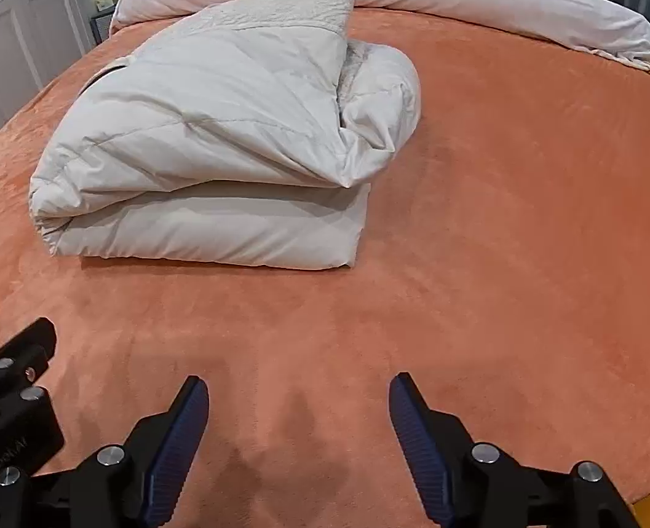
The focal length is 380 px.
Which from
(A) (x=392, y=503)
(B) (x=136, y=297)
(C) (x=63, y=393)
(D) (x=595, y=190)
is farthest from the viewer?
(D) (x=595, y=190)

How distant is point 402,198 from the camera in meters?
0.297

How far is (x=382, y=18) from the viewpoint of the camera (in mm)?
712

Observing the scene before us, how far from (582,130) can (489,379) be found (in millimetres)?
403

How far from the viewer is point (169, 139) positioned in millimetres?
204

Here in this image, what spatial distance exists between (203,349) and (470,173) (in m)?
0.267

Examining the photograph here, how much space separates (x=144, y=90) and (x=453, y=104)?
0.355 metres

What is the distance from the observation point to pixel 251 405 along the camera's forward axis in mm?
191

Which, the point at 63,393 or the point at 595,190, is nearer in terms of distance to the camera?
the point at 63,393

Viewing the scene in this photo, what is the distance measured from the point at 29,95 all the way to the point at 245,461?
173.1 centimetres

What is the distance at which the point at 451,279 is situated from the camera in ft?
0.796

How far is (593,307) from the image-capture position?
0.226 meters

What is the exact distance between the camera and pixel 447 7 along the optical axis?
2.465 ft

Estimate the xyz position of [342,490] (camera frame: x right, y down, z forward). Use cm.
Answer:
(1.1, 11.1, 16.2)

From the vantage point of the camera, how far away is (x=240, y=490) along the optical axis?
161 mm

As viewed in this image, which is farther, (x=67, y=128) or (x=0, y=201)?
(x=0, y=201)

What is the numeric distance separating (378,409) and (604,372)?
16.1cm

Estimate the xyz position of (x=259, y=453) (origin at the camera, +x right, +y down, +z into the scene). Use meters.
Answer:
(-0.032, 0.096, 0.173)

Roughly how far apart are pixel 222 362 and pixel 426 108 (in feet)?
1.181

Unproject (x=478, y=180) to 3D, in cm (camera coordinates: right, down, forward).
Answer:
(13.8, -7.5, 31.3)

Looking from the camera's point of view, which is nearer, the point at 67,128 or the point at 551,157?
the point at 67,128

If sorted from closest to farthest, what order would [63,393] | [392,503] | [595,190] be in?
1. [392,503]
2. [63,393]
3. [595,190]

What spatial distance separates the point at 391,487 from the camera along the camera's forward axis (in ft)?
0.533
